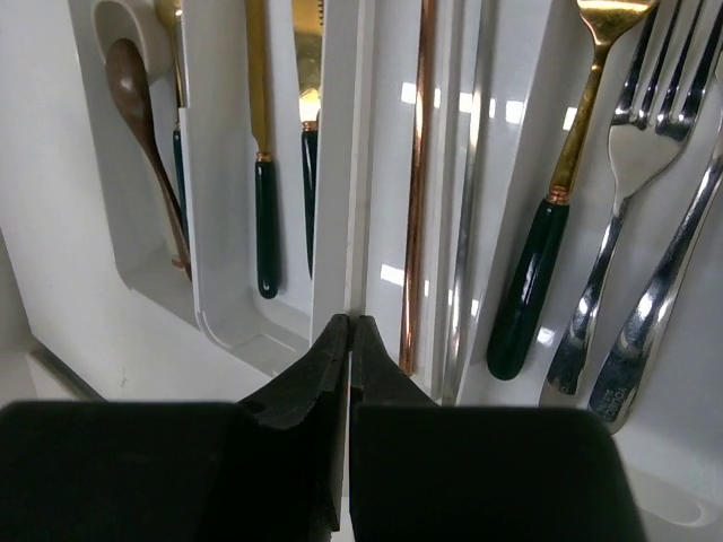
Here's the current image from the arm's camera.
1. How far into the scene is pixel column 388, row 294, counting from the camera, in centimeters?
Pixel column 388, row 294 sits about 22.4 cm away.
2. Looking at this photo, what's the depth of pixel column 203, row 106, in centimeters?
I'd estimate 22.2 cm.
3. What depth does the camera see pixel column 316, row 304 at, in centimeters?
About 22.0 cm.
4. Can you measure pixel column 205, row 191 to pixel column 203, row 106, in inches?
Best guess: 1.7 in.
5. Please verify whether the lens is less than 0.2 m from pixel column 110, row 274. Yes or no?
No.
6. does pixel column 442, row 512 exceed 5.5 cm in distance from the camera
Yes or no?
No.
